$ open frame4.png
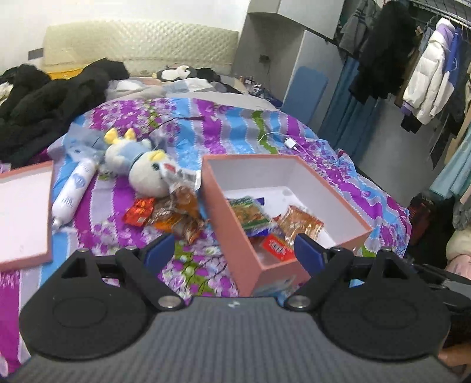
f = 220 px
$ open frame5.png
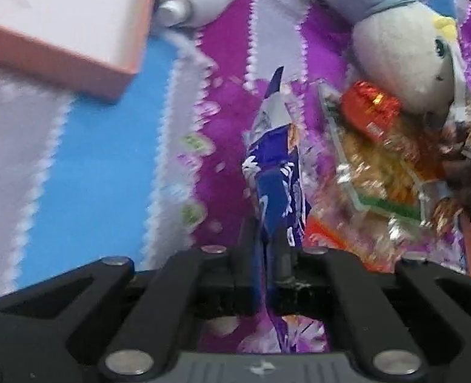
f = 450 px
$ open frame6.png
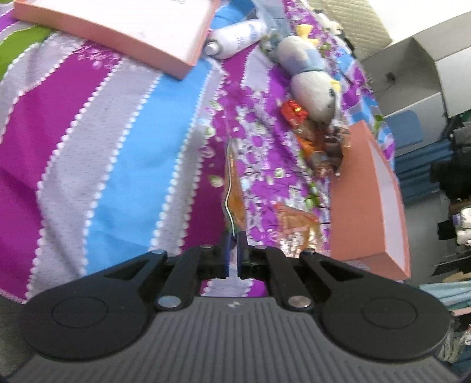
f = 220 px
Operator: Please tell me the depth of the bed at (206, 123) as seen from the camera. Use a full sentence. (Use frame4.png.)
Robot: The bed at (206, 123) sits 833 mm from the camera.
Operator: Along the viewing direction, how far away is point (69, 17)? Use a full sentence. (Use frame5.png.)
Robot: The camera sees point (69, 17) at a depth of 292 mm.
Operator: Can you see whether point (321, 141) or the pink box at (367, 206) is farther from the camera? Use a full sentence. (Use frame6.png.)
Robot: Of point (321, 141) and the pink box at (367, 206), the more remote from the camera is point (321, 141).
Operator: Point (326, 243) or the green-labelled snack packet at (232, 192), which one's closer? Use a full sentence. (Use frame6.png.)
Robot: Depth-wise, of the green-labelled snack packet at (232, 192) and point (326, 243), the nearer is the green-labelled snack packet at (232, 192).
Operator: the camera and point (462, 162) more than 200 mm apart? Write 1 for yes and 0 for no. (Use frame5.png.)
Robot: 1
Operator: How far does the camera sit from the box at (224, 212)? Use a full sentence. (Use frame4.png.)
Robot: Along the camera's viewing axis, the box at (224, 212) is 430 mm out.
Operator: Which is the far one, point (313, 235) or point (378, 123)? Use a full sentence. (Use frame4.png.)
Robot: Given point (313, 235) and point (378, 123), the farther one from the lens is point (378, 123).
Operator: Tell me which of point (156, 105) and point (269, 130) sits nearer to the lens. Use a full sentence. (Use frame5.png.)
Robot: Between point (156, 105) and point (269, 130), the one that comes first in depth is point (269, 130).
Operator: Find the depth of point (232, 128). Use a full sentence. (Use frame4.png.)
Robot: Measured from the camera, point (232, 128) is 887 mm away.
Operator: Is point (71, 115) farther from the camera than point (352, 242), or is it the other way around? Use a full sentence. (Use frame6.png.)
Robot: Comparing point (71, 115) with point (352, 242), the object at greater depth is point (352, 242).
